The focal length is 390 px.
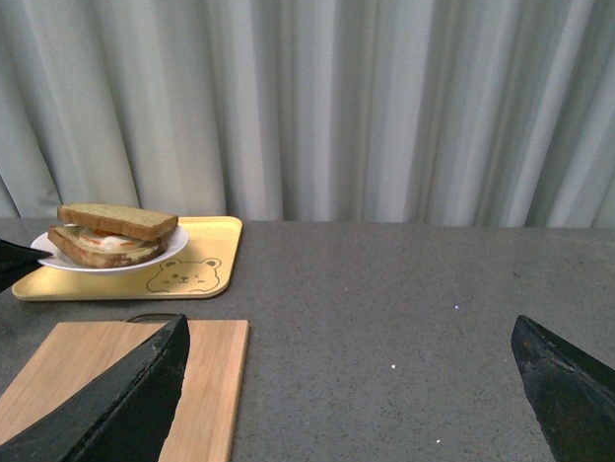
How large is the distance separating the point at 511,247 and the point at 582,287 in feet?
0.419

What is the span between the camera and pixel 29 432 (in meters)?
0.062

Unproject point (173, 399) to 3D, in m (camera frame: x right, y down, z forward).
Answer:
(-0.031, 0.039, 0.091)

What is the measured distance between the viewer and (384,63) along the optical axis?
0.649 metres

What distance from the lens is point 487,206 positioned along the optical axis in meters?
0.767

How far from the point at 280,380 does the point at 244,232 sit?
13.90 inches

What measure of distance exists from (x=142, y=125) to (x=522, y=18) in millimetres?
635

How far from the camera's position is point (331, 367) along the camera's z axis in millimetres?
443

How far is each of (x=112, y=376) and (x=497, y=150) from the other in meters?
0.757

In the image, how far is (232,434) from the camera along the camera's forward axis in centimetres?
36.0

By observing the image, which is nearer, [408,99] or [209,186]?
[408,99]

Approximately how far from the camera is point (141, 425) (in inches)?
3.03

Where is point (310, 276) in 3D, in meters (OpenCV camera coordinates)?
(0.005, 0.070, 0.600)

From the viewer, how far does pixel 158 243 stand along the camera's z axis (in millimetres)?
549

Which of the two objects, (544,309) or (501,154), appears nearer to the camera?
(544,309)

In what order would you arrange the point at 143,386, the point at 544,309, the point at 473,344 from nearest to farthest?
the point at 143,386, the point at 473,344, the point at 544,309

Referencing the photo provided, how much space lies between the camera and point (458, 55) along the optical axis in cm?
64.1

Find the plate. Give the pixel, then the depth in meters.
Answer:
[170, 247], 0.560 meters
